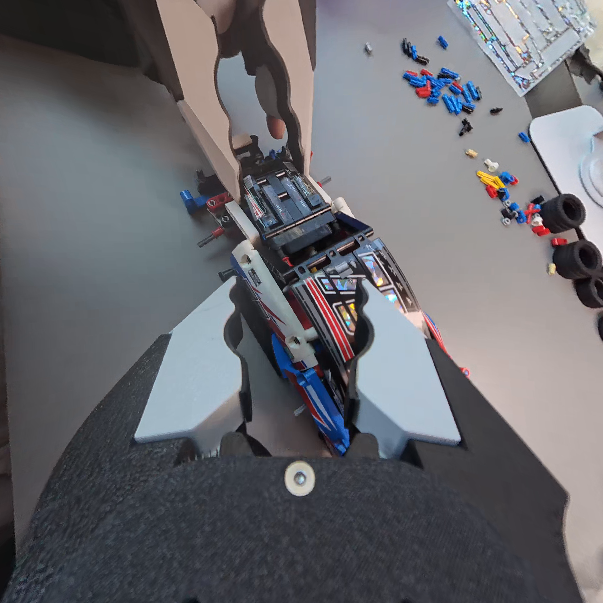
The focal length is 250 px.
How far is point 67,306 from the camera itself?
181mm

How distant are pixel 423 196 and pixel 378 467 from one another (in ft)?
0.965

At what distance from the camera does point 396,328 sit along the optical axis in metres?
0.094

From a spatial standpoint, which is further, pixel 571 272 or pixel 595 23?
pixel 595 23

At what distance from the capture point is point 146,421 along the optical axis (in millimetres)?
63

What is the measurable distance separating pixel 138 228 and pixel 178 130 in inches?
3.86

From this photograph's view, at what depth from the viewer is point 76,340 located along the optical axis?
17.9cm

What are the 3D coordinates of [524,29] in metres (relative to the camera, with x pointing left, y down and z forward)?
(-0.303, -0.370, 0.345)

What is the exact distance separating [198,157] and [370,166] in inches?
6.71

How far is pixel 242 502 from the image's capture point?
0.152ft

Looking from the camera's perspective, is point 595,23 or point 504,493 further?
point 595,23

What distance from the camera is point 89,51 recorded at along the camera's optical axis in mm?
212

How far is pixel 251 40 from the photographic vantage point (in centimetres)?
15.7

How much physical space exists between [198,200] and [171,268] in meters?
0.060

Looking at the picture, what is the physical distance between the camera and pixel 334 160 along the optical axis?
0.844ft

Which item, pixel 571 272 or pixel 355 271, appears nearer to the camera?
pixel 355 271

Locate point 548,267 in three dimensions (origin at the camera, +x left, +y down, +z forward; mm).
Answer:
(-293, -41, 301)
